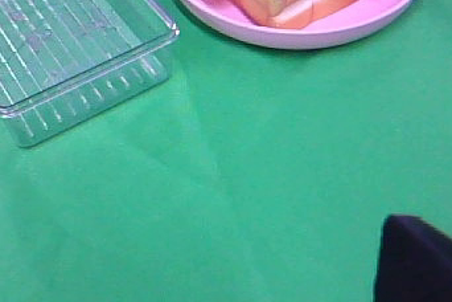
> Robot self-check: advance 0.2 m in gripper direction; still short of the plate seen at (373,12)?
yes
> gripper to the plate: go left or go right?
right
